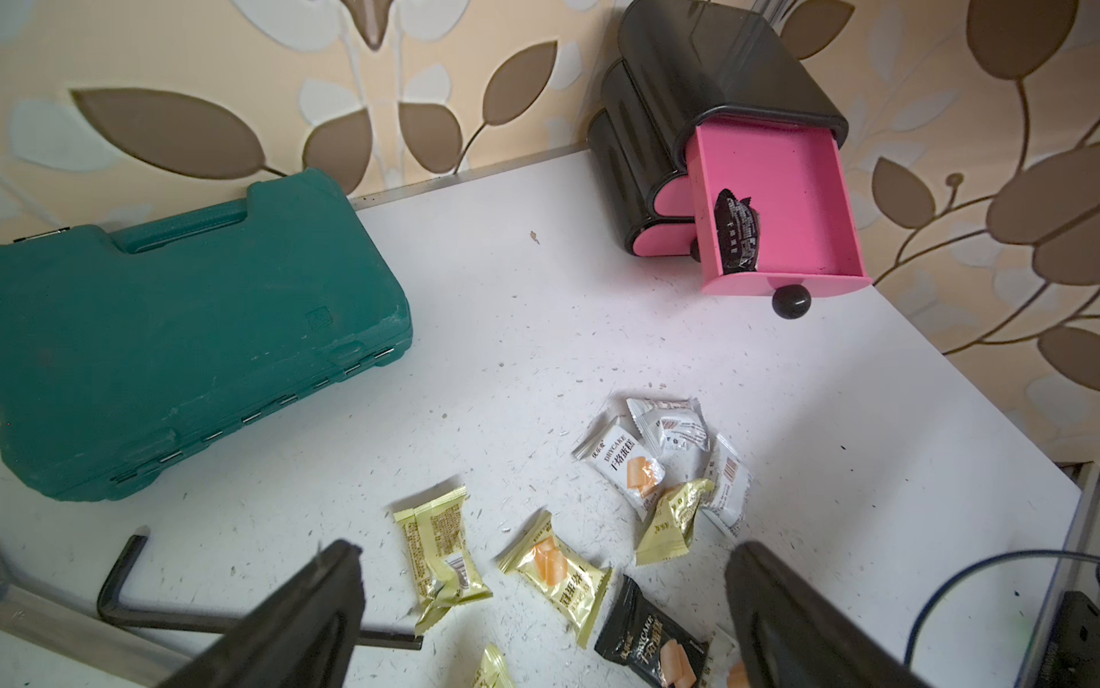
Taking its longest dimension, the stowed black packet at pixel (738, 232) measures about 2.5 inches.
